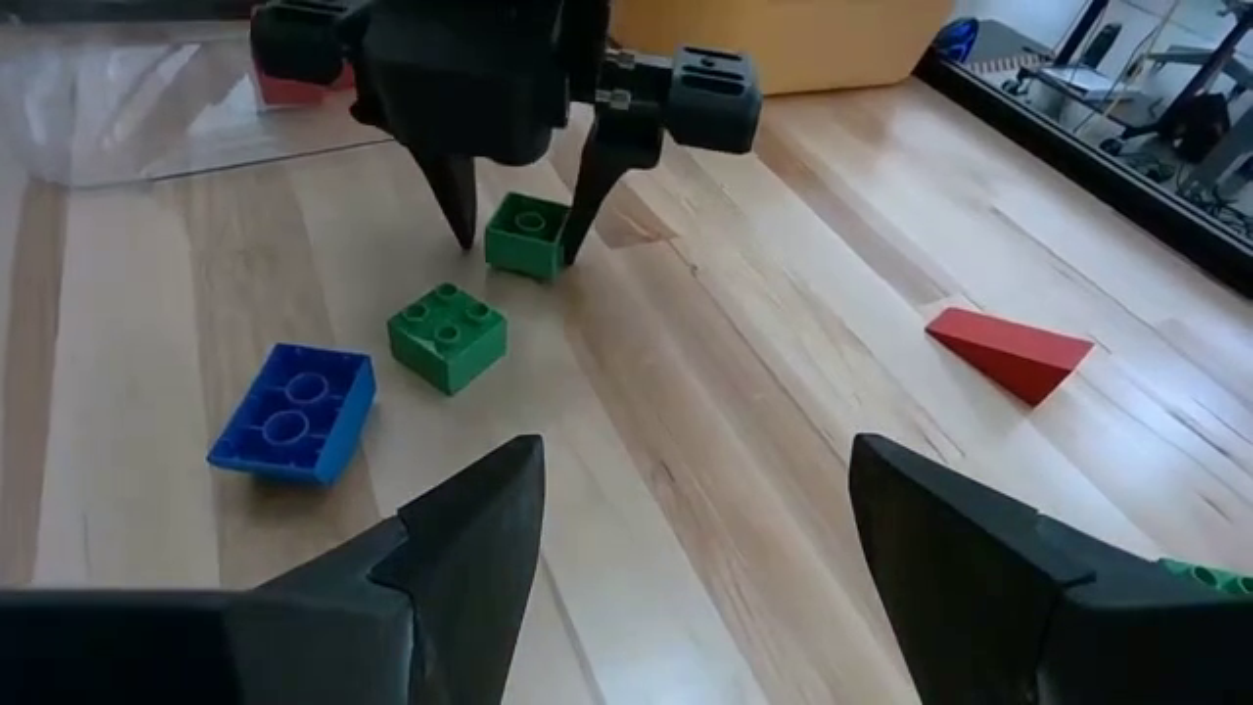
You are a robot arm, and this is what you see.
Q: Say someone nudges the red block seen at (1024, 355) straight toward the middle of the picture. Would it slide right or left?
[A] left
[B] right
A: [A] left
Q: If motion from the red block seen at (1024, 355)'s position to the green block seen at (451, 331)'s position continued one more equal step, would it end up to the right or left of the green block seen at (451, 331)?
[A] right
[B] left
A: [B] left
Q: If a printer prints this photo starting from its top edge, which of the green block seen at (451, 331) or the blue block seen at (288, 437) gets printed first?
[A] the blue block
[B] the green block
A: [B] the green block
